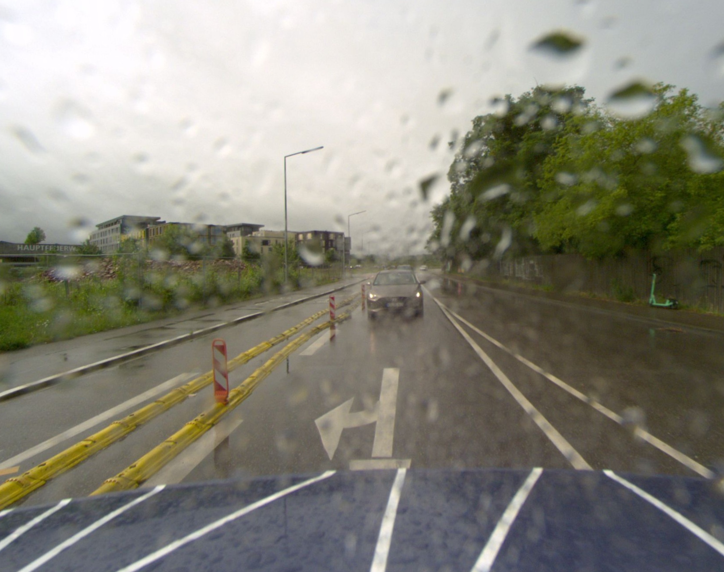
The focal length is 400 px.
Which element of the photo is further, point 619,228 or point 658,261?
point 619,228

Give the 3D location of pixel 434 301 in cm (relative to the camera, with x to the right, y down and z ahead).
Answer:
(353, 70, 1865)

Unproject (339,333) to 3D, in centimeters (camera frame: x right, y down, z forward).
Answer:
(-53, 127, 1113)

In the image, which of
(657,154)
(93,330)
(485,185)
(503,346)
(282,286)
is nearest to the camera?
(503,346)

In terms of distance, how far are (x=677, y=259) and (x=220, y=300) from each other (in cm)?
1728

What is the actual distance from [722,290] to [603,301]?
5.35 metres

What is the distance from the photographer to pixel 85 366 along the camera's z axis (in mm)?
7593

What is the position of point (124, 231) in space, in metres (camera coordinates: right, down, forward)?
(-7.16, -1.69, 13.13)

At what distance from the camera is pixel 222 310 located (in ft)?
52.8

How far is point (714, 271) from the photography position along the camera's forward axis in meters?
11.0

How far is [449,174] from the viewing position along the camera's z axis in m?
35.8

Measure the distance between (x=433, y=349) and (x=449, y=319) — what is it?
4.41 m

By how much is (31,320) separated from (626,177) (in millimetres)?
19141

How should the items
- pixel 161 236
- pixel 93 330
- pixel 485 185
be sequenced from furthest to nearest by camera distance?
1. pixel 161 236
2. pixel 485 185
3. pixel 93 330

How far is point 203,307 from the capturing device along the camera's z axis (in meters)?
16.1

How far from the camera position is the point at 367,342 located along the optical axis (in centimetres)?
891

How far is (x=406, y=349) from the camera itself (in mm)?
8031

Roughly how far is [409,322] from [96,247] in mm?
69901

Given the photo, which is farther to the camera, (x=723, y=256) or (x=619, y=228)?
(x=619, y=228)

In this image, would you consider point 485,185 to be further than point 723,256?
Yes

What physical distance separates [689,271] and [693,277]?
27 cm

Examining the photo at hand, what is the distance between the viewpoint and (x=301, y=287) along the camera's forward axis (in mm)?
29485

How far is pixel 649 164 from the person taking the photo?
12.9m
